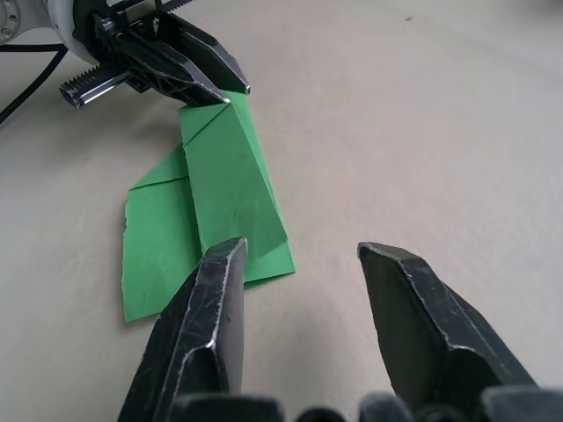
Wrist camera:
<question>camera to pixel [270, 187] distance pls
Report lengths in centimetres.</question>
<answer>16.0 cm.</answer>
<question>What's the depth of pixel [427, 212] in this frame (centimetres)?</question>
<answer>15.3 cm.</answer>
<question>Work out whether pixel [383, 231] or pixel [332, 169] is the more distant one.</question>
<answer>Pixel [332, 169].</answer>
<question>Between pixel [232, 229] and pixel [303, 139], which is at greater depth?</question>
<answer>Pixel [303, 139].</answer>
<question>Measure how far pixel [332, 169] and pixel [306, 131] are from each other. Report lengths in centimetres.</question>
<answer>3.4 cm.</answer>
